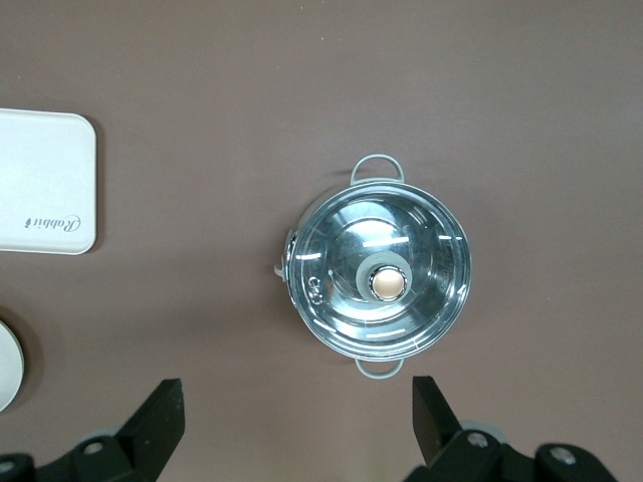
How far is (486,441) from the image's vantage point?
10.2cm

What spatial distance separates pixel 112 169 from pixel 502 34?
65.1 centimetres

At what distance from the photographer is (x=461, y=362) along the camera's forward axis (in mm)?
665

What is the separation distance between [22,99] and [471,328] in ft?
2.66

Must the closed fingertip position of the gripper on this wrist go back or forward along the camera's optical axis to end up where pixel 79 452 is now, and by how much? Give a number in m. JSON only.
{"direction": "back", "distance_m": 0.062}

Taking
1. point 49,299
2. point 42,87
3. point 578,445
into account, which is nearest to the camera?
point 42,87

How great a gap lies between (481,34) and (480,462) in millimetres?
665

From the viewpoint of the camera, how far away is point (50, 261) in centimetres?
63.1

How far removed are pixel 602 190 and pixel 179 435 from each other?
2.379ft

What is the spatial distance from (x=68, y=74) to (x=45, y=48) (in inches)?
1.95

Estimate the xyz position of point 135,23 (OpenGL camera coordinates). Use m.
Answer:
(-0.290, 0.336, -0.590)

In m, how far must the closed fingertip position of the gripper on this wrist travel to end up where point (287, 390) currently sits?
0.54

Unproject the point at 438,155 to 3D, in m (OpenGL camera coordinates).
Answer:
(0.184, 0.140, -0.622)

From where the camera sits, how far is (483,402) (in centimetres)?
67.5

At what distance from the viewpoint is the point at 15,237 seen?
620mm

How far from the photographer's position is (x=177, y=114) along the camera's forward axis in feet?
1.99

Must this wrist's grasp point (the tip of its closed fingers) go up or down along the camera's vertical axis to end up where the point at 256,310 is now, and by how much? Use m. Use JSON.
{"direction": "down", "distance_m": 0.054}

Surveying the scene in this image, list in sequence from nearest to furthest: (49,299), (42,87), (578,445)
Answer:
1. (42,87)
2. (49,299)
3. (578,445)

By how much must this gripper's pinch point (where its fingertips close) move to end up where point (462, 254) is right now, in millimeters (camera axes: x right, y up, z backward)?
(194, 44, -349)

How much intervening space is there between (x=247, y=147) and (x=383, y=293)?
32.4 centimetres

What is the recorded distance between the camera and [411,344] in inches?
21.19

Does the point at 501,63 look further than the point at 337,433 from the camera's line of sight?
No

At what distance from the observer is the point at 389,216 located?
57.8cm

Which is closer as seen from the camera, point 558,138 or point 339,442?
point 558,138

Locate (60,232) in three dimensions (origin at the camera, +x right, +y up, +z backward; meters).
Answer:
(-0.424, 0.016, -0.621)

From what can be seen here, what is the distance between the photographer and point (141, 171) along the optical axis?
24.29 inches

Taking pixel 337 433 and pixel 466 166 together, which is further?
pixel 337 433
